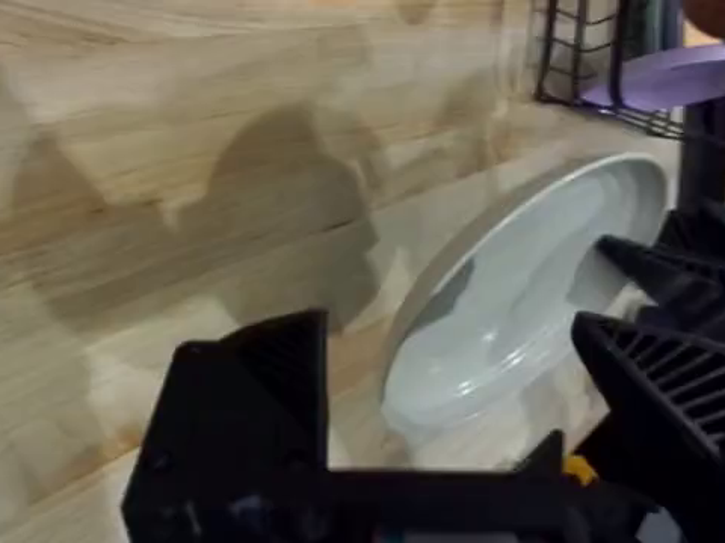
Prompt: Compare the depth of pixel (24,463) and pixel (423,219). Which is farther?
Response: Pixel (423,219).

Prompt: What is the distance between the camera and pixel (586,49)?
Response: About 58.0cm.

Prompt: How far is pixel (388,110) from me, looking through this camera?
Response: About 43.1cm.

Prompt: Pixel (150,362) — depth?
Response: About 32.4cm.

